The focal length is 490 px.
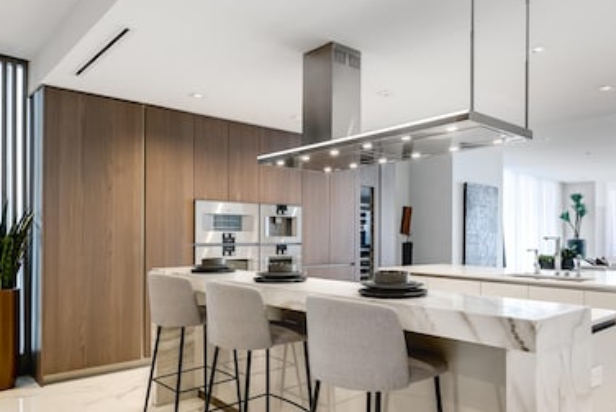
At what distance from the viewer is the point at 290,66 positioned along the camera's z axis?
3552 mm

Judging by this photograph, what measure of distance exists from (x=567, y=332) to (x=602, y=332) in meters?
0.45

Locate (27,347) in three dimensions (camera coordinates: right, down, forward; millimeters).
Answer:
(-2401, 1230, 4469)

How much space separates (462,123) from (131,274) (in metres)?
3.35

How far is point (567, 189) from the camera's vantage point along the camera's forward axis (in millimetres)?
13067

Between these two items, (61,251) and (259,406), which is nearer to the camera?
(259,406)

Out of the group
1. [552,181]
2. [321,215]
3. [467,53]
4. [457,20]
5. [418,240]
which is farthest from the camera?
[552,181]

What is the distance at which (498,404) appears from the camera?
69.3 inches

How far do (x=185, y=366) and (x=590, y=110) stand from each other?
4323mm

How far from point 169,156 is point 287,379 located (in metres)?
2.75

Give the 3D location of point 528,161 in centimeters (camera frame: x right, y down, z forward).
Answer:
(419, -84, 883)

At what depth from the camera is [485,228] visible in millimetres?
7310

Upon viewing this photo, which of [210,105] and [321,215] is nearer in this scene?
[210,105]

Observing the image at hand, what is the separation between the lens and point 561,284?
3141 millimetres

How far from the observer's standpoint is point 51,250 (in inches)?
164

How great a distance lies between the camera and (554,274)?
350 cm

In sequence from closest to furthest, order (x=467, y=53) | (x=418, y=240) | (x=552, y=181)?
(x=467, y=53) < (x=418, y=240) < (x=552, y=181)

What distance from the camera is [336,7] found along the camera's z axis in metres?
2.64

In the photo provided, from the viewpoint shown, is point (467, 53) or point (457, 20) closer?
point (457, 20)

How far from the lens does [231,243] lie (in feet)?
16.7

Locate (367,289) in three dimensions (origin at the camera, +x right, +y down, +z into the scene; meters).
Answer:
(0.27, 0.37, 2.09)

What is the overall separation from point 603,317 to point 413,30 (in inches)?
75.6

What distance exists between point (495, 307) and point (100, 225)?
12.2ft
